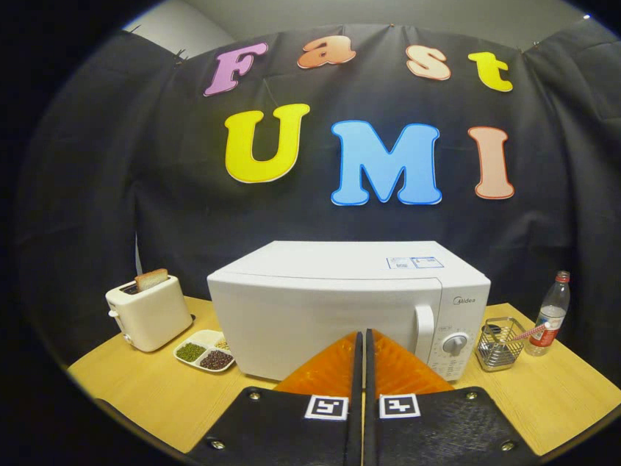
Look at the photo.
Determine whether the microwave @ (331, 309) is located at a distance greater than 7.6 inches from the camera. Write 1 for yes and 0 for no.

1

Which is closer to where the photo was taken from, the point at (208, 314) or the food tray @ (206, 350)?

The food tray @ (206, 350)

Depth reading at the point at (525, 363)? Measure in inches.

9.9 inches

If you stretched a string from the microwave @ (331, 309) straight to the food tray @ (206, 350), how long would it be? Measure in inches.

14.5 inches

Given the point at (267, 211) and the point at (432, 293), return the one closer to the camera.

The point at (432, 293)

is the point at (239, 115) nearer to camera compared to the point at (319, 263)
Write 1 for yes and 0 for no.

0

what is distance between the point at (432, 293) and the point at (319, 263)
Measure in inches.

7.3 inches

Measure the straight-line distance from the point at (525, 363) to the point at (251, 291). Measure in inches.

20.6 inches

